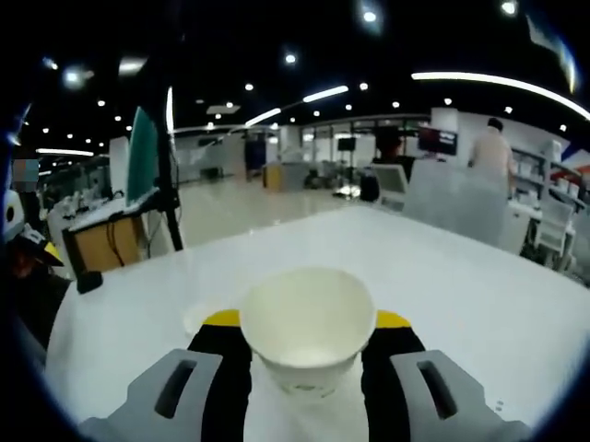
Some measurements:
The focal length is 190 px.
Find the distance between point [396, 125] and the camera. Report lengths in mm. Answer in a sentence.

The distance from the camera to point [396, 125] is 4634 mm.

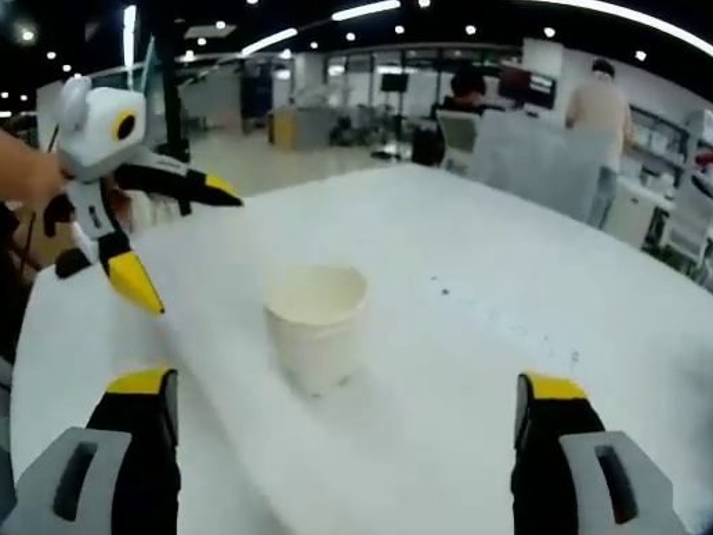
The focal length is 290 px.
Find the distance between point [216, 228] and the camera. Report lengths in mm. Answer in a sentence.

The distance from the camera to point [216, 228] is 518 mm.

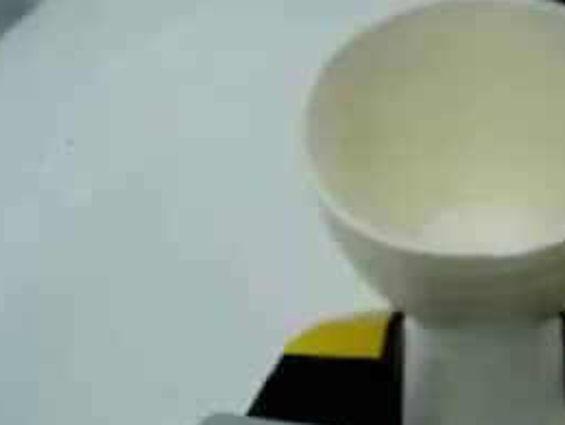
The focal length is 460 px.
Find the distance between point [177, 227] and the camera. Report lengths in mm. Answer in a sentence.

The distance from the camera to point [177, 227] is 280 mm.

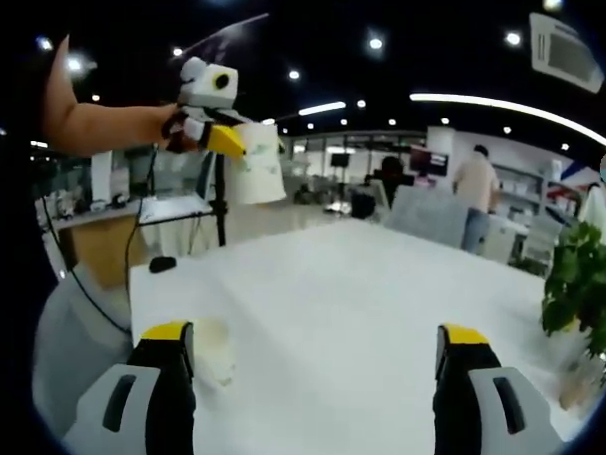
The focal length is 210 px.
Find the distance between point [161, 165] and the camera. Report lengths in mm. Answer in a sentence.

The distance from the camera to point [161, 165] is 5402 mm.

